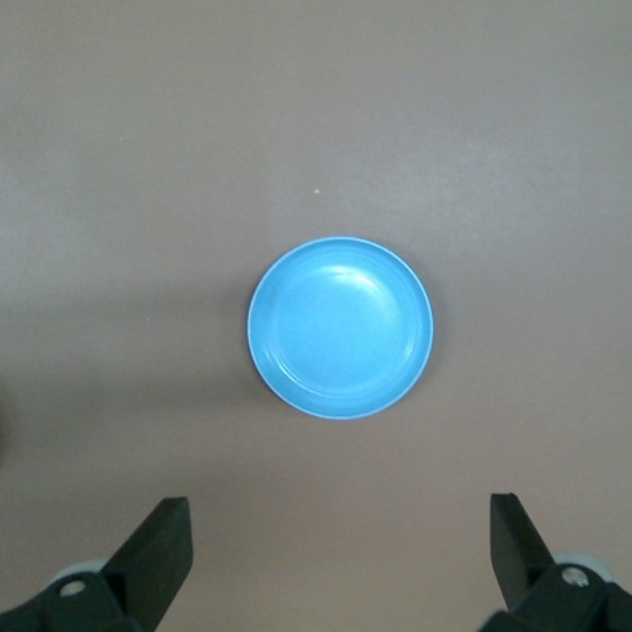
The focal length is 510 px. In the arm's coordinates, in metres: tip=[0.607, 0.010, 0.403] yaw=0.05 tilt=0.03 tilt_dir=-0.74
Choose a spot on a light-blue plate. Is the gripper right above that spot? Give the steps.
Light-blue plate: pixel (340, 315)
Going straight down, the gripper lands at: (353, 321)
Gap right in the picture ~ -0.015 m
Gap up in the picture ~ 0.007 m
Picture right, in the arm's axes = (cos(yaw), sin(yaw)) = (cos(0.05), sin(0.05)) = (0.999, 0.050)
Picture up, in the arm's axes = (-sin(yaw), cos(yaw)) = (-0.050, 0.999)
Move = gap right * picture right + gap up * picture up = -0.015 * (0.999, 0.050) + 0.007 * (-0.050, 0.999) = (-0.015, 0.006) m
Goal = tip + move = (0.607, 0.010) + (-0.015, 0.006) = (0.592, 0.016) m
Length of the move = sqrt((-0.015)**2 + 0.006**2) = 0.016 m
Lined up (within 0.02 m)? 0.016 < 0.02, so yes
